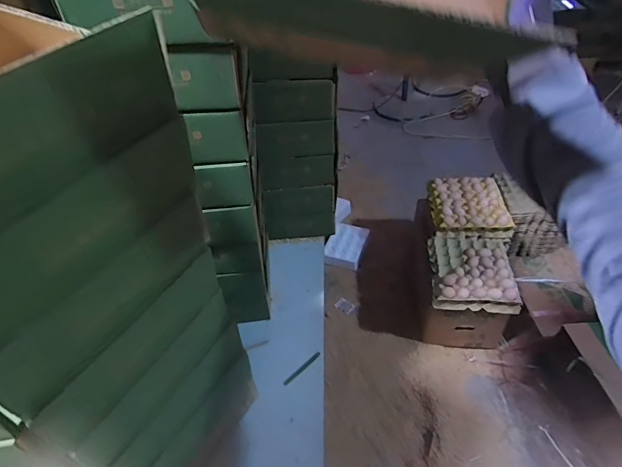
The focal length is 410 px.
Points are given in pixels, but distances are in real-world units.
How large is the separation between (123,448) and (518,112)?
0.574 meters

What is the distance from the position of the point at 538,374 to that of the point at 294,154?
118.1 centimetres

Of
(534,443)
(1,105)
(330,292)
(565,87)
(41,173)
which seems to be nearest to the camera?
(1,105)

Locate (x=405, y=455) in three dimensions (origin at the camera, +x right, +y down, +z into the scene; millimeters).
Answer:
(323, 760, 1419)

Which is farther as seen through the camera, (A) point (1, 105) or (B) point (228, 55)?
(B) point (228, 55)

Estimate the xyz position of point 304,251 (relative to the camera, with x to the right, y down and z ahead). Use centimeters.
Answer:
(-1.6, 4.9, 110.2)

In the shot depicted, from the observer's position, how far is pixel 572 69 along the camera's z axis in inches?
13.95

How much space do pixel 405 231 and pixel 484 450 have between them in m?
0.957

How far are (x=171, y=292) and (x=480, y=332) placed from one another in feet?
4.624

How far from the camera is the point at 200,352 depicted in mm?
589

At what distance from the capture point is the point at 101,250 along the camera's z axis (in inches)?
14.22

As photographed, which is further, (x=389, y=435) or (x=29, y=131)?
(x=389, y=435)

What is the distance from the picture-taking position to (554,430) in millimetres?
1414

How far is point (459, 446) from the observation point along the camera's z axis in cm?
141.7

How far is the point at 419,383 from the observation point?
1.578 meters

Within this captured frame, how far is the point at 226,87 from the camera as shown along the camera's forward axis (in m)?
0.564

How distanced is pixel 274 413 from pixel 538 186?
0.622 meters

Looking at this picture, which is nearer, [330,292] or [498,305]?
[498,305]

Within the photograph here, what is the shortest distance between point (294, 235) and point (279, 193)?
0.457ft

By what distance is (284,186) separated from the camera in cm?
102.8

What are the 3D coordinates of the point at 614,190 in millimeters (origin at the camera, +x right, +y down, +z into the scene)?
(255, -36, 347)

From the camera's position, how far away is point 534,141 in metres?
0.377

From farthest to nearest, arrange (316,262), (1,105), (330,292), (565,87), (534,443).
(330,292), (534,443), (316,262), (565,87), (1,105)
